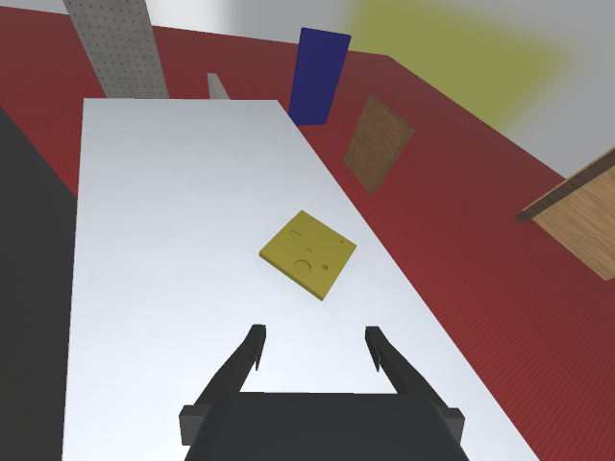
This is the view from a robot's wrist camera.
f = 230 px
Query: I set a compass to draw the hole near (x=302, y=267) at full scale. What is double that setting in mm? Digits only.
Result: 32
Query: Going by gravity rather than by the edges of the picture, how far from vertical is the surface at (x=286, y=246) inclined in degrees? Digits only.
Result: 90
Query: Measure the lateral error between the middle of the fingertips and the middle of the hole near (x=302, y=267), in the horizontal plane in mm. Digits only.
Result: 144
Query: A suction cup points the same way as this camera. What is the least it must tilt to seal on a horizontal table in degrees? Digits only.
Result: 39
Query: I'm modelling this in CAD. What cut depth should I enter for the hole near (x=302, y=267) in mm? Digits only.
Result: 7
